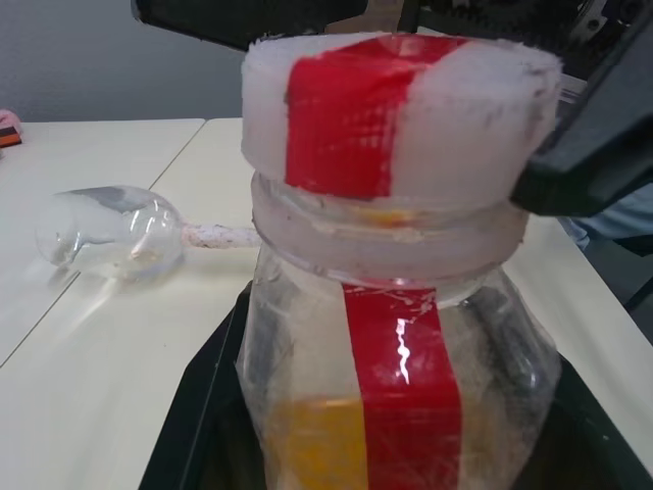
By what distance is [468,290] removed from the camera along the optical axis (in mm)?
64

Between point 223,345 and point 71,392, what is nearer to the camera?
point 223,345

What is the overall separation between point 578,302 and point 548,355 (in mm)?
252

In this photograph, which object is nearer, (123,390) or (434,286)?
(434,286)

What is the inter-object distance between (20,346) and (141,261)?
91mm

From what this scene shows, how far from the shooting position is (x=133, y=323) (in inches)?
10.77

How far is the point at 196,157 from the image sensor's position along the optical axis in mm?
498

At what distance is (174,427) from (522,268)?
0.302 metres

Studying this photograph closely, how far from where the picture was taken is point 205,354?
0.068 m

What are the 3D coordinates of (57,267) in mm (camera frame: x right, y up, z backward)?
(-222, -18, -325)

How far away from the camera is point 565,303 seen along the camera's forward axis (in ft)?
0.905

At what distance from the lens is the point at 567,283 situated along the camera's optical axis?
0.293 meters

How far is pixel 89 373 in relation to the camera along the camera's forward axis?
241 millimetres

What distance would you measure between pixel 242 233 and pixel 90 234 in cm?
10.8

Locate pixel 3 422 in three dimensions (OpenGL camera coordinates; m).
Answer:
(-0.178, -0.097, -0.217)

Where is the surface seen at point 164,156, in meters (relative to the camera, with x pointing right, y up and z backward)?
(-0.208, 0.113, -0.507)

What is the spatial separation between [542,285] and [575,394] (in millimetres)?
257

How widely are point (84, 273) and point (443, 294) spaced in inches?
13.08

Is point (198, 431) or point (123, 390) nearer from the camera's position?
point (198, 431)

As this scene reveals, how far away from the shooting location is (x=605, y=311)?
26.9 centimetres

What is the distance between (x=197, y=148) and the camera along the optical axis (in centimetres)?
52.2
